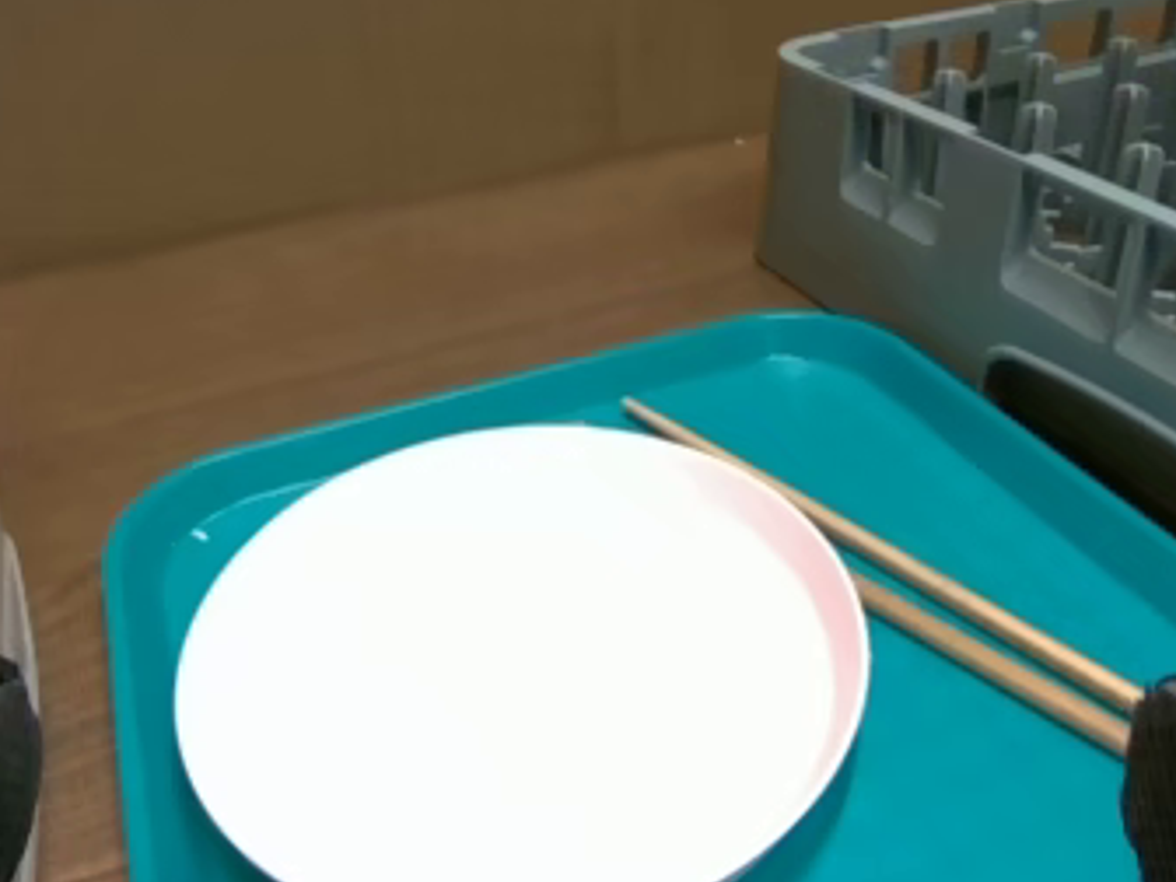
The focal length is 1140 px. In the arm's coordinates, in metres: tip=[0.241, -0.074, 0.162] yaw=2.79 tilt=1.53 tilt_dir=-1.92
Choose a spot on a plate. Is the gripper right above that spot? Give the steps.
Plate: at (519, 694)
Going straight down, the gripper lands: below the picture
Offset right in the picture ≈ -0.024 m
Offset up in the picture ≈ 0.157 m
Picture right, in the arm's axes = (cos(yaw), sin(yaw)) = (cos(2.79), sin(2.79)) = (-0.939, 0.344)
Picture up, in the arm's axes = (-sin(yaw), cos(yaw)) = (-0.344, -0.939)
Move = offset right · picture right + offset up · picture up = -0.024 · (-0.939, 0.344) + 0.157 · (-0.344, -0.939) = (-0.031, -0.156) m
Goal = tip + move = (0.241, -0.074) + (-0.031, -0.156) = (0.210, -0.230) m
Distance to move = √((-0.031)² + (-0.156)²) = 0.159 m
Lined up (within 0.02 m)? 0.159 ≥ 0.02, so no
